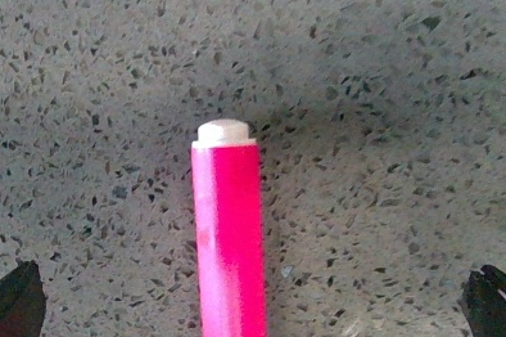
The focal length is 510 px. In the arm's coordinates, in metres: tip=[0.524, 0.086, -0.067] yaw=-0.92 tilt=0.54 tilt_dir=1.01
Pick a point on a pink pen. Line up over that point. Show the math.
Pink pen: at (224, 152)
Going straight down, the gripper lands at: (252, 262)
Offset right in the image ≈ -0.007 m
Offset up in the image ≈ 0.025 m
Image right, in the arm's axes = (cos(yaw), sin(yaw)) = (cos(-0.92), sin(-0.92)) = (0.606, -0.796)
Image up, in the arm's axes = (-sin(yaw), cos(yaw)) = (0.796, 0.606)
Move = offset right × image right + offset up × image up = -0.007 × (0.606, -0.796) + 0.025 × (0.796, 0.606) = (0.016, 0.021) m
Goal = tip + move = (0.524, 0.086) + (0.016, 0.021) = (0.540, 0.107) m
Length of the move = √(0.016² + 0.021²) = 0.026 m
Lined up before moving (within 0.02 m)? 0.026 ≥ 0.02, so no
